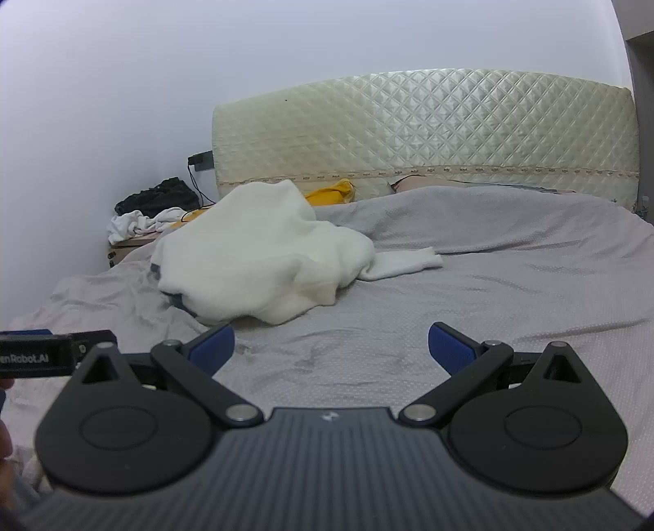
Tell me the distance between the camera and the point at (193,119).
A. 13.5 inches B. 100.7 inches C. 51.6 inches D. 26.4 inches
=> C.
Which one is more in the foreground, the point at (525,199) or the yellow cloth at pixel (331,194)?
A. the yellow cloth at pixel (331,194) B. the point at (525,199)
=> B.
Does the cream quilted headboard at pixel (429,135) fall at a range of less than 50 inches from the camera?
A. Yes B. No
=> A.
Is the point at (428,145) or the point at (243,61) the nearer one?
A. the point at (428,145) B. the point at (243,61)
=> A.
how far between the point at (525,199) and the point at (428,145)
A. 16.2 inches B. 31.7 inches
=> A.
